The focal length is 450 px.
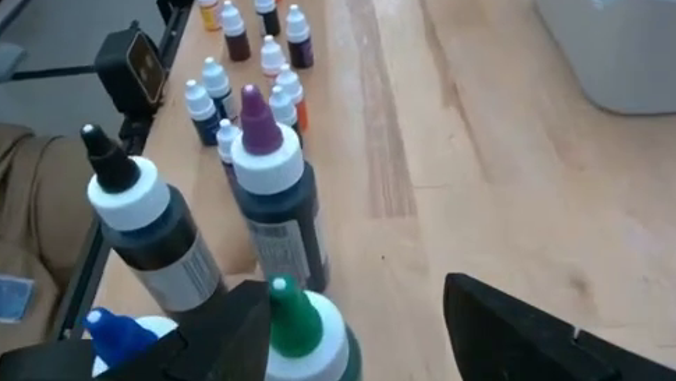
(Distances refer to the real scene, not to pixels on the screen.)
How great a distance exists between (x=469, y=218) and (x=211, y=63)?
19.7cm

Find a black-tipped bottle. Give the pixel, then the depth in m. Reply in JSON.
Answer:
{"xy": [154, 232], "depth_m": 0.172}

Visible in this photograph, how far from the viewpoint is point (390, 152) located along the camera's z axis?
0.988 feet

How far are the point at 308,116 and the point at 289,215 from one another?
166 millimetres

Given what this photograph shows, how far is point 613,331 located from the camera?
0.690ft

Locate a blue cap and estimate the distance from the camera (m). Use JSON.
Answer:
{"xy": [126, 335], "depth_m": 0.106}

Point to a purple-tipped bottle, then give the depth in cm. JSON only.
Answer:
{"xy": [279, 211], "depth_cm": 17.8}

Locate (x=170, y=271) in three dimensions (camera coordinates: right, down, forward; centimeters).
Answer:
(-7.1, 3.5, 18.7)

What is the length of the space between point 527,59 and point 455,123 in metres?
0.096

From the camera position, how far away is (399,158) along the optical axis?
0.297 m

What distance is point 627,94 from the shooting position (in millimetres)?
294

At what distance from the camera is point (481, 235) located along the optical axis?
9.91 inches

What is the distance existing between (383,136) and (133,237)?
0.189m

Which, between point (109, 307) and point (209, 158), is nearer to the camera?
point (109, 307)

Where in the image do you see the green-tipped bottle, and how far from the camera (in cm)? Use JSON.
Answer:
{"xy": [307, 370], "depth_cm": 11.7}

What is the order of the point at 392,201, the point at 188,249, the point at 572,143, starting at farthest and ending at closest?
1. the point at 572,143
2. the point at 392,201
3. the point at 188,249

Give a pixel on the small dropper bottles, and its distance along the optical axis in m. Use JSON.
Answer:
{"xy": [237, 46], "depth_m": 0.382}

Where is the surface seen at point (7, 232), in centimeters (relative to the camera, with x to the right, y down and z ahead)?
(-44.3, 5.6, 57.5)

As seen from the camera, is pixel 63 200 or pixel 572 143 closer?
pixel 572 143

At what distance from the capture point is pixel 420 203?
0.270 meters

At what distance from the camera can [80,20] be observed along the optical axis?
2.419m

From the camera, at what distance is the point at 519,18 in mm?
400
